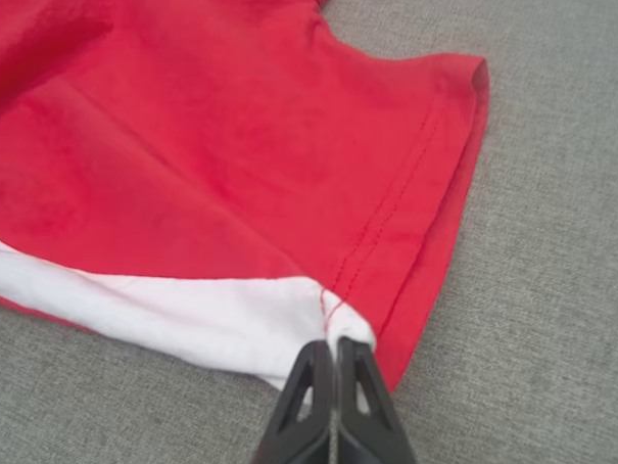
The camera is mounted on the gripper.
What distance is the spot at 498,226 from the camera at, in cm? -> 16.3 centimeters
I want to know how far the spot at 576,250 is from the camera. Answer in cm. -> 15.3 centimeters
Tell me by how much the spot at 5,204 is farther from the camera than the spot at 294,245. Answer in cm. -> 2.6 centimeters
Please tell me the depth of the spot at 43,437 as seen from the camera. Answer in cm. -> 16.3 centimeters
